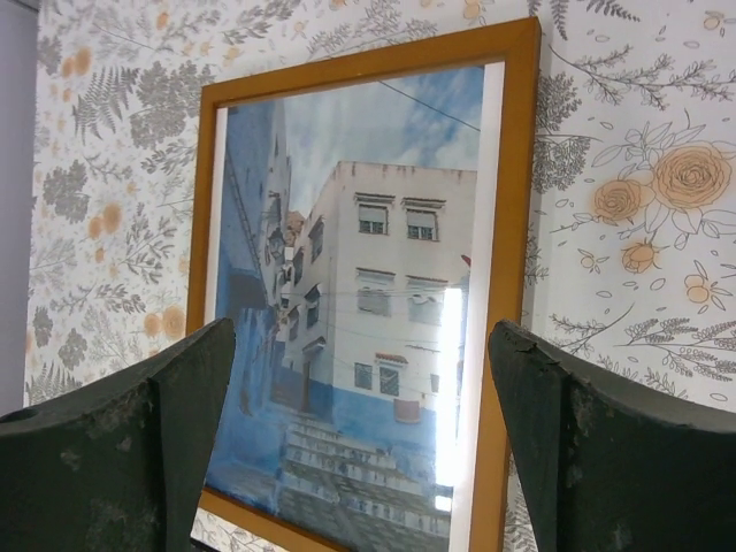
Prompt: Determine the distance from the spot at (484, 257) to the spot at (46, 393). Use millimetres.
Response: Best guess: 669 millimetres.

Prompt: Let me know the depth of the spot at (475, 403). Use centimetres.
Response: Its depth is about 33.7 centimetres.

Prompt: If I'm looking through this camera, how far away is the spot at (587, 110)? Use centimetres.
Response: It's 30.3 centimetres away.

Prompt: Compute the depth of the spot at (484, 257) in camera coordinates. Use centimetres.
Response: Depth: 33.6 centimetres.

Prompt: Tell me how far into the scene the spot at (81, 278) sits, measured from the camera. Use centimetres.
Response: Looks like 61.4 centimetres.

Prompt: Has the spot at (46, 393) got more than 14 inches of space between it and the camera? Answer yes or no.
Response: Yes

